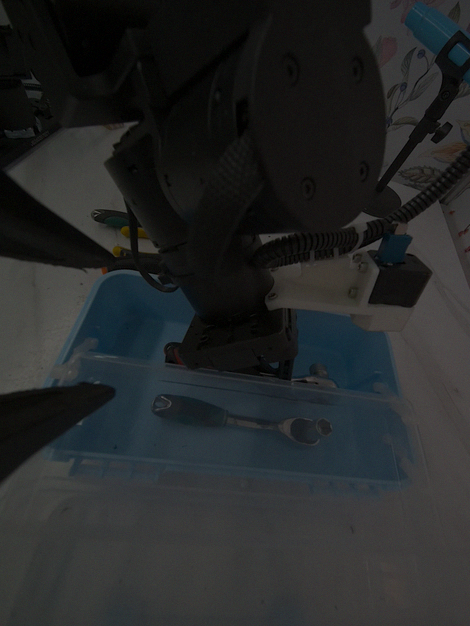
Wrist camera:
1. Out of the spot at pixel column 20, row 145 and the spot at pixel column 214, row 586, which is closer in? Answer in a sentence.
Of the spot at pixel column 214, row 586 and the spot at pixel column 20, row 145, the one nearer the lens is the spot at pixel column 214, row 586.
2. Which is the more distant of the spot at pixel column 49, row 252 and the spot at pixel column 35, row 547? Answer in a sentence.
Between the spot at pixel column 49, row 252 and the spot at pixel column 35, row 547, the more distant from the lens is the spot at pixel column 35, row 547.
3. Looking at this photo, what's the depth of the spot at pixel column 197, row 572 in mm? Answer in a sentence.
Looking through the camera, the spot at pixel column 197, row 572 is about 195 millimeters away.
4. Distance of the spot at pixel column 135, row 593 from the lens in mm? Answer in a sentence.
The range from the camera to the spot at pixel column 135, row 593 is 184 millimeters.
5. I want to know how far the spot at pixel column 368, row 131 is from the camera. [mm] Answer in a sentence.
The z-distance from the camera to the spot at pixel column 368, row 131 is 83 millimeters.
